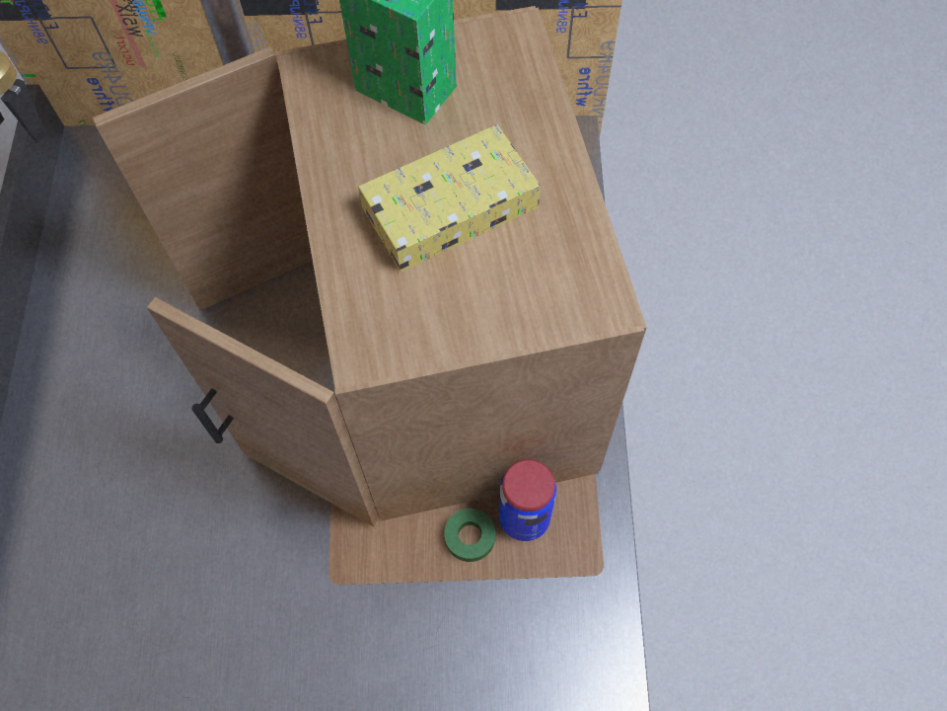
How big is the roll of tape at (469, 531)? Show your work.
Actual size ≈ 6.9 cm
Edges: (469, 509), (469, 561)
Size in pixels = 561 - 509 = 52 px
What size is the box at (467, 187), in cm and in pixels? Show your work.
Actual size ≈ 16.8 cm
Edges: (376, 230), (523, 161)
Size in pixels = sqrt((523 - 376)^2 + (230 - 161)^2) = 162 px
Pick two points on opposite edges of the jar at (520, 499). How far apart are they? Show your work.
Actual size ≈ 6.5 cm
Edges: (500, 498), (554, 501)
Size in pixels = sqrt((554 - 500)^2 + (501 - 498)^2) = 54 px
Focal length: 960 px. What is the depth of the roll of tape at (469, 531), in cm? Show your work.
Depth = focal length * actual size / size in pixels = 960 * 6.9 / 52 = 127.4 cm
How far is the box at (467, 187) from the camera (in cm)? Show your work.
Depth = focal length * actual size / size in pixels = 960 * 16.8 / 162 = 99.6 cm
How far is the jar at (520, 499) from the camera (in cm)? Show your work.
Depth = focal length * actual size / size in pixels = 960 * 6.5 / 54 = 115.6 cm
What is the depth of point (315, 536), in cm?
130.4
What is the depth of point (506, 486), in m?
1.180
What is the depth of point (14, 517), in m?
1.321
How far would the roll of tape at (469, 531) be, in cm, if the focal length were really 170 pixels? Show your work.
Depth = focal length * actual size / size in pixels = 170 * 6.9 / 52 = 22.6 cm
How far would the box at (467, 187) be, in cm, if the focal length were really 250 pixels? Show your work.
Depth = focal length * actual size / size in pixels = 250 * 16.8 / 162 = 25.9 cm
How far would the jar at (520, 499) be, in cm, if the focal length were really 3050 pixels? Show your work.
Depth = focal length * actual size / size in pixels = 3050 * 6.5 / 54 = 367.1 cm
